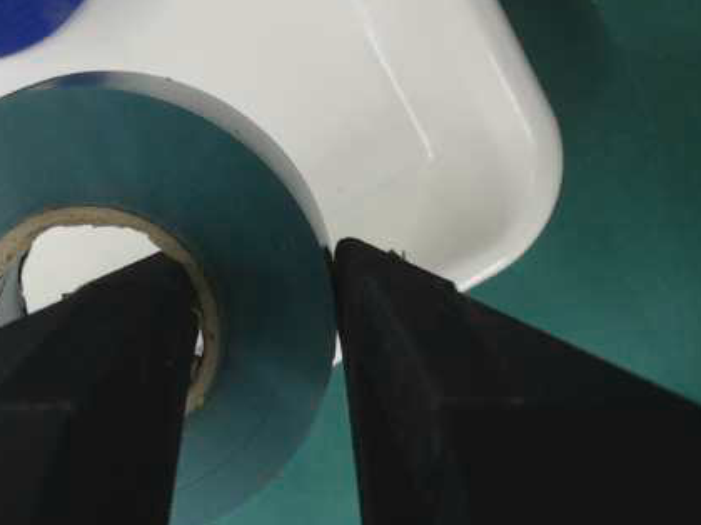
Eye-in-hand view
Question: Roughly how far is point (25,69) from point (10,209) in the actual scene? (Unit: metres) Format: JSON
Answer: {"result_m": 0.157}

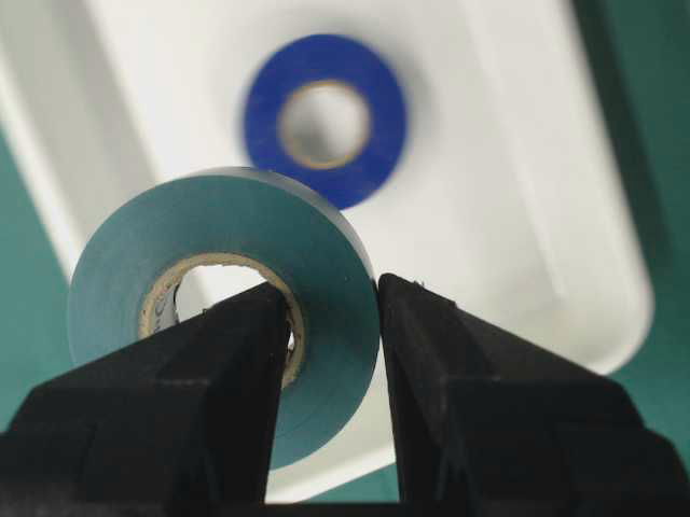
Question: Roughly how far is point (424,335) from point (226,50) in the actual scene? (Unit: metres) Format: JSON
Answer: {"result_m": 0.231}

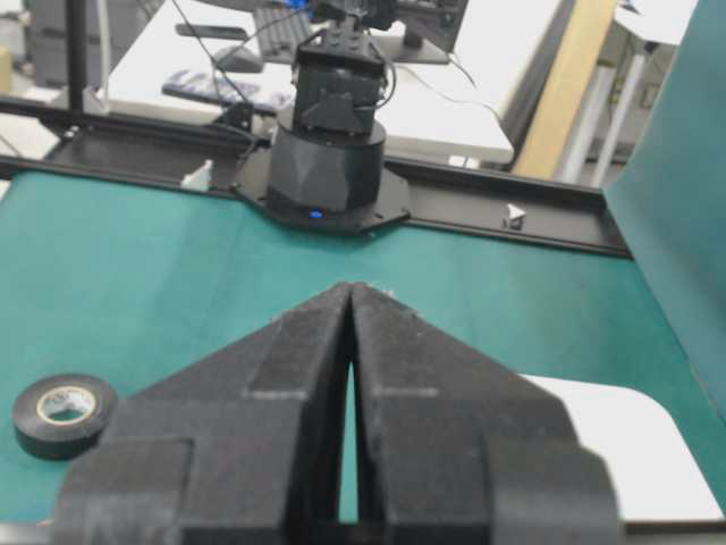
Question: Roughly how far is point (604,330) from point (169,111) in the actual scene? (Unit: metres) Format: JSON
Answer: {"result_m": 0.745}

